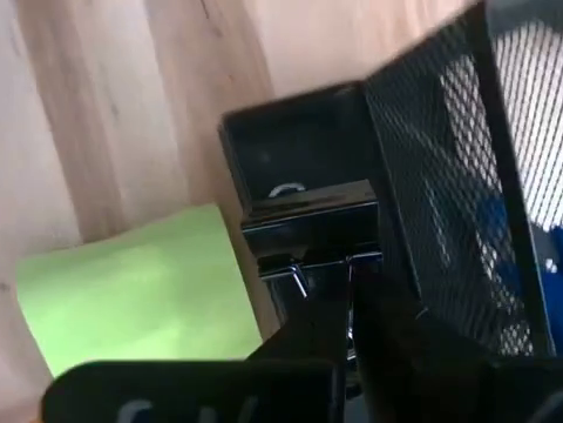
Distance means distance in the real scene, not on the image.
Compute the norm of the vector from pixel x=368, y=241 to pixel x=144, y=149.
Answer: approx. 9.9 centimetres
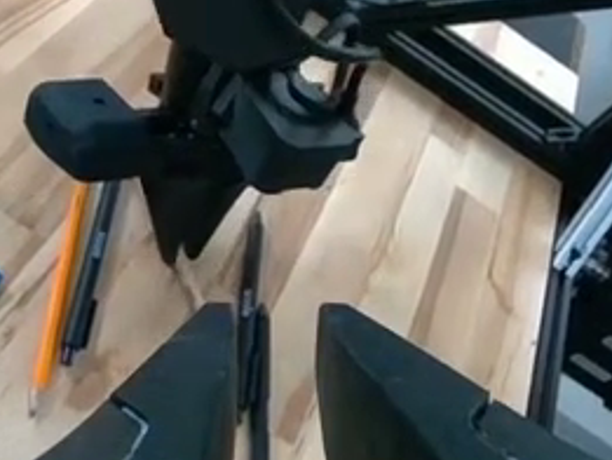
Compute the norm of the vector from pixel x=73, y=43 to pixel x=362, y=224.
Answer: approx. 23.8 centimetres
